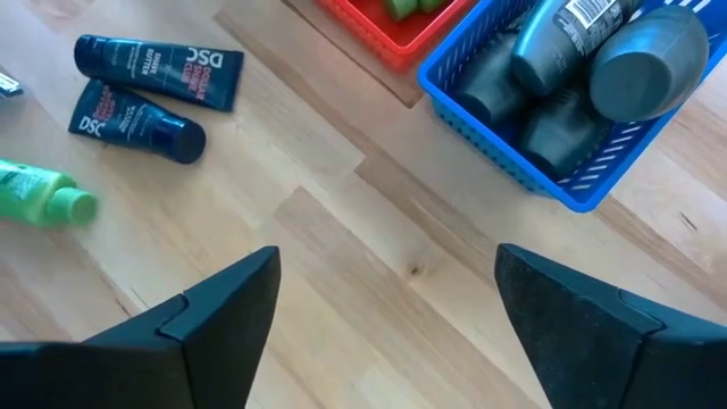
- If the gripper shifted slightly left, as seen from its camera, would its distance to the green bottle near (43,202) become larger or smaller?
- smaller
- Bucketing x into two bins where bin 0 is the left half, which does the part of the blue basket near (579,191) fall in, column 1 or column 0?
- column 1
- Which half of the frame is the better place to drop a tool that must not touch the green bottle near (43,202), right or left?
- right
- If you swept your gaze across the photo from one side edge to the other, which edge, left or right, should you start from to reach the blue basket near (579,191) as early as possible?
- right
